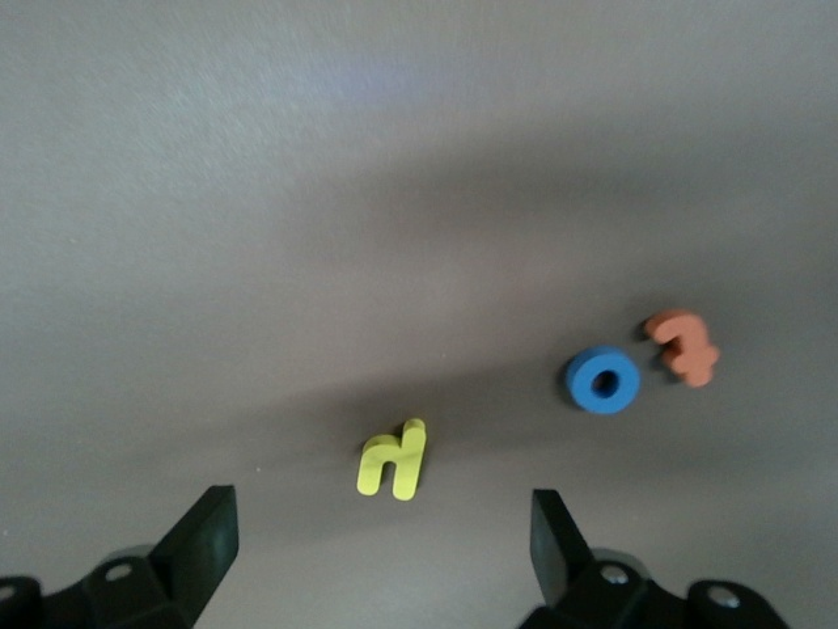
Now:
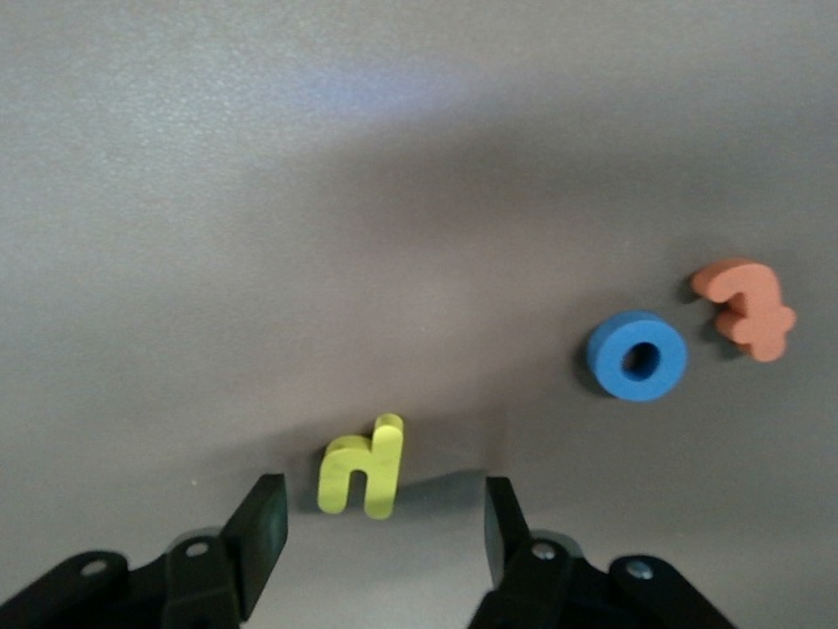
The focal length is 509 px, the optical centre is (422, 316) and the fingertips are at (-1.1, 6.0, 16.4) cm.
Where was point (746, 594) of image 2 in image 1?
[692, 548]
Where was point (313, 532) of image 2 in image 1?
[349, 507]
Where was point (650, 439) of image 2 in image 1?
[612, 443]
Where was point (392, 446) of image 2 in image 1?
[417, 443]
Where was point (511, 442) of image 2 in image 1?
[507, 441]
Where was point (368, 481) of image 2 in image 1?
[396, 470]
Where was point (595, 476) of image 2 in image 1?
[570, 469]
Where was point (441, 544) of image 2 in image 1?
[453, 519]
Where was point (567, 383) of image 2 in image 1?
[550, 398]
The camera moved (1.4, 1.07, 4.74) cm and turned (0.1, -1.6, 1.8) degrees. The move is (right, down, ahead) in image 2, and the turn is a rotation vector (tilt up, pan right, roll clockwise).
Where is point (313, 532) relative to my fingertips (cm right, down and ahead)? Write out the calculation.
Same point in image 1: (349, 507)
Lens distortion: small
Corrected for the turn = (349, 507) rotated by (-0.1, 1.6, -1.8) degrees = (369, 509)
Disparity in x = 369 - 313 = 56 px
Pixels from centre = 369 - 422 = -53 px
Depth = (focal length × move right - pixels from centre × move ahead) / disparity = (509 × 1.4 - (-53) × 4.74) / 56 = (712.6 - (-251.22)) / 56 = 963.82 / 56 = 17.2 cm
Right of the camera = (x - centre x) × depth / focal length = (313 - 422) × 17.2 / 509 = -3.7 cm
Down from the camera = (y - centre y) × depth / focal length = (532 - 316) × 17.2 / 509 = 7.3 cm
Offset = (right, down, depth) - fingertips = (-3.7, 7.3, 17.2) - (-1.1, 6.0, 16.4) = (-2.6, 1.3, 0.8) cm
If I closed now, would that point be between the fingertips? maybe
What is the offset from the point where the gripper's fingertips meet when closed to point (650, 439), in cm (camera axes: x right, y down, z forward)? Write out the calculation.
Same point in image 1: (612, 443)
Lens distortion: small
Corrected for the turn = (612, 443) rotated by (-0.1, 1.6, -1.8) degrees = (632, 439)
Disparity in x = 632 - 650 = -18 px
Pixels from centre = 632 - 422 = 210 px
Depth = (focal length × move right - pixels from centre × move ahead) / disparity = (509 × 1.4 - 210 × 4.74) / (-18) = (712.6 - 995.4) / (-18) = -282.8 / (-18) = 15.7 cm
Right of the camera = (x - centre x) × depth / focal length = (650 - 422) × 15.7 / 509 = 7.0 cm
Down from the camera = (y - centre y) × depth / focal length = (439 - 316) × 15.7 / 509 = 3.8 cm
Offset = (right, down, depth) - fingertips = (7.0, 3.8, 15.7) - (-1.1, 6.0, 16.4) = (8.1, -2.2, -0.7) cm
If I closed now, would that point be between the fingertips? no
